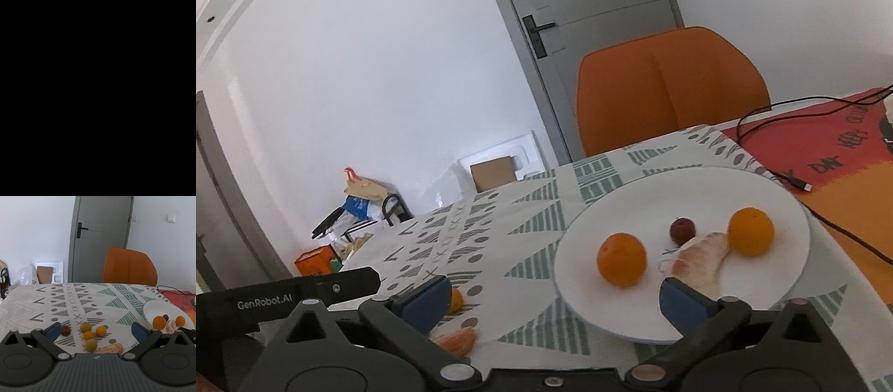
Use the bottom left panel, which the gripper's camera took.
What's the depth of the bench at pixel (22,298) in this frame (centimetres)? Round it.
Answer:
The depth of the bench at pixel (22,298) is 33 cm.
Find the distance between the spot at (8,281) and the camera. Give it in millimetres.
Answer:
The spot at (8,281) appears at a camera distance of 1342 mm.
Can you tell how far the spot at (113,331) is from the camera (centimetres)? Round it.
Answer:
The estimated depth of the spot at (113,331) from the camera is 28 cm.
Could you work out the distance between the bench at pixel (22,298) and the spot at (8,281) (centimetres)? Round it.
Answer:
As the crow flies, the bench at pixel (22,298) to the spot at (8,281) is 154 cm.
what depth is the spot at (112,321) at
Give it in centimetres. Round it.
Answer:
The z-distance from the camera to the spot at (112,321) is 30 cm.
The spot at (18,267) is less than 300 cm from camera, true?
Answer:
yes
